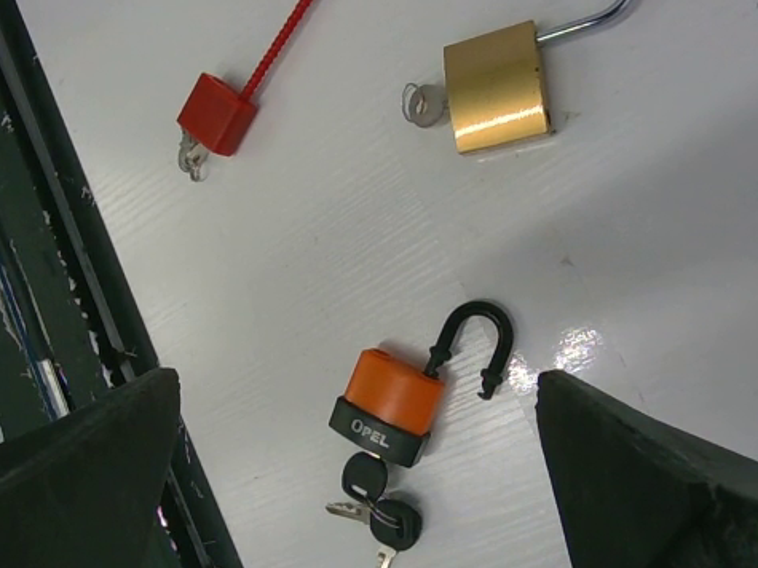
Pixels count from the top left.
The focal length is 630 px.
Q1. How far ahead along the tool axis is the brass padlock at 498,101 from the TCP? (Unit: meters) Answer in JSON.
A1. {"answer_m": 0.151}

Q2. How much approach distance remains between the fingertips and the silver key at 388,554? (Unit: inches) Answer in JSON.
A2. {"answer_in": 1.0}

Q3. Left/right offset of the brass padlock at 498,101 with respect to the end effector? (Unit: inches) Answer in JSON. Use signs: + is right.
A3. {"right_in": 2.3}

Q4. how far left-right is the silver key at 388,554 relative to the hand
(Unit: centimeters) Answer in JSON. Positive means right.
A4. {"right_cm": 1.5}

